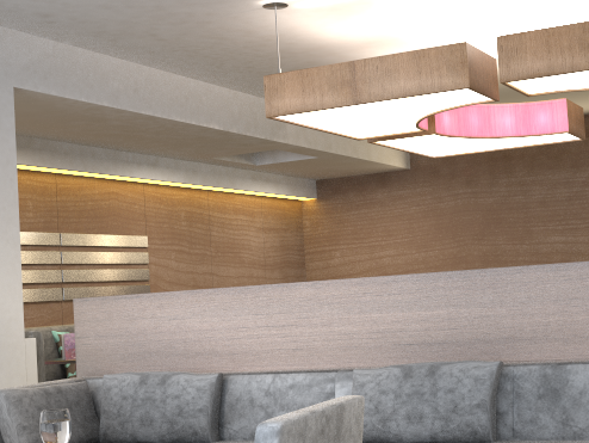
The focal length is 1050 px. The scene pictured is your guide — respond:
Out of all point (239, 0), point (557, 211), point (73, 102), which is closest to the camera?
point (239, 0)

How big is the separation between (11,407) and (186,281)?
488 cm

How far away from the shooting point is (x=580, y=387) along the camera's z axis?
3909 millimetres

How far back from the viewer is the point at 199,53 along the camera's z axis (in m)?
6.65

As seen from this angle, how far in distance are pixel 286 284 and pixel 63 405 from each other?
3.65 feet

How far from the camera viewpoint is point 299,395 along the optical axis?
448 cm

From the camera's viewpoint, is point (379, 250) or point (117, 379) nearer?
point (117, 379)

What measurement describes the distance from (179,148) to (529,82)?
3.96m

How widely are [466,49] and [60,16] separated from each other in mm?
2166

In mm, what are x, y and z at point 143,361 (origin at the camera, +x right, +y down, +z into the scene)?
(-717, 667, 5091)

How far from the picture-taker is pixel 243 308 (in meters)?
4.83

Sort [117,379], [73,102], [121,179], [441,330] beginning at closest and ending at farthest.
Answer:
1. [441,330]
2. [117,379]
3. [73,102]
4. [121,179]

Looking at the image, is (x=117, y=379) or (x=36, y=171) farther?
(x=36, y=171)

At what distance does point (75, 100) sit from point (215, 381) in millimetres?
2393

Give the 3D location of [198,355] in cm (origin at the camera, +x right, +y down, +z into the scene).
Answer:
(-44, 62, 494)

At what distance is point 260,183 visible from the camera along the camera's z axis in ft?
33.7

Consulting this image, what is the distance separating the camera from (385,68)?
5269 millimetres

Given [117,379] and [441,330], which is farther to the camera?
[117,379]

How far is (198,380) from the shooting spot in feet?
15.2

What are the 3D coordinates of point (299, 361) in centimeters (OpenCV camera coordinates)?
(3, 62, 469)

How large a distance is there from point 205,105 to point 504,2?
8.16 feet

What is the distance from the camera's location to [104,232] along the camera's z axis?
8.43 m

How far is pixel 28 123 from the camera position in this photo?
22.9ft
